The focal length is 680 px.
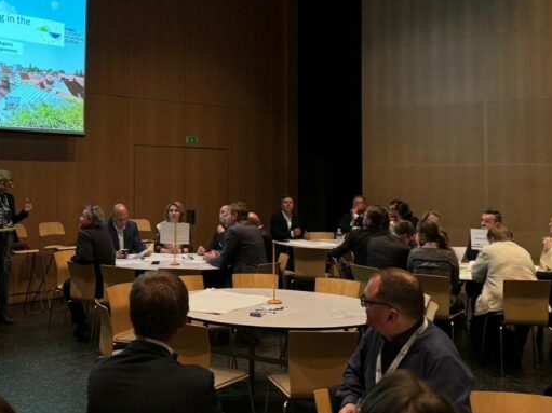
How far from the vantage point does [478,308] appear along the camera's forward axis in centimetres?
659

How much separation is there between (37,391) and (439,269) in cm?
368

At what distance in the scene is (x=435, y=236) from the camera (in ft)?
21.3

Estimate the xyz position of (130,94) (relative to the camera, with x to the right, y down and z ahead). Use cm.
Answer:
(-221, -171, 1006)

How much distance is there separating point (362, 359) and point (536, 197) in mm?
7852

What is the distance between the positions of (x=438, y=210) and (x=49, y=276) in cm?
600

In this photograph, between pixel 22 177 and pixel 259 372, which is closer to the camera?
pixel 259 372

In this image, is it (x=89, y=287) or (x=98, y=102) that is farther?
(x=98, y=102)

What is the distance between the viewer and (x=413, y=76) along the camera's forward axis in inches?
449

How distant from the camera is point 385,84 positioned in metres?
11.7

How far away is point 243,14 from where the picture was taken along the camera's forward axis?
11.9 m

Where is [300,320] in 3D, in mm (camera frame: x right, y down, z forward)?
(148, 732, 4411)

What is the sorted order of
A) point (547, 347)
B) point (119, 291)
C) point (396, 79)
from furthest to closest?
point (396, 79) > point (547, 347) > point (119, 291)

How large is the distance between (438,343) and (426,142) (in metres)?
8.71

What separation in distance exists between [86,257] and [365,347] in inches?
158

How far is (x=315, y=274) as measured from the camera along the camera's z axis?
8467 mm

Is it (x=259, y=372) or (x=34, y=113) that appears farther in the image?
(x=34, y=113)

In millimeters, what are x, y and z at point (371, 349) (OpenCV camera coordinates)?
(408, 634, 3095)

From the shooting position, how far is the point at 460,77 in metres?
10.9

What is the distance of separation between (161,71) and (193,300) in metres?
6.27

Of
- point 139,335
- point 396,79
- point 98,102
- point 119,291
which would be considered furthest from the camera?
point 396,79

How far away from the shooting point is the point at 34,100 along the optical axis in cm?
842

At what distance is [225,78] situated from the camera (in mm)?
11567
